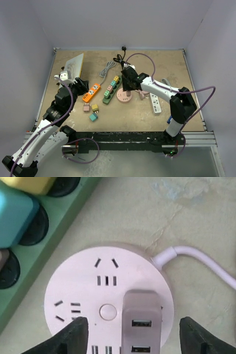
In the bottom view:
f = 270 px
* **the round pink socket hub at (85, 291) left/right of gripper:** left
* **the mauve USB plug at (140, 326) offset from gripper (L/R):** right: 4 mm
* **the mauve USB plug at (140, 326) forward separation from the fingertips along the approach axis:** 11 mm
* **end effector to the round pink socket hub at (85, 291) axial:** 54 mm
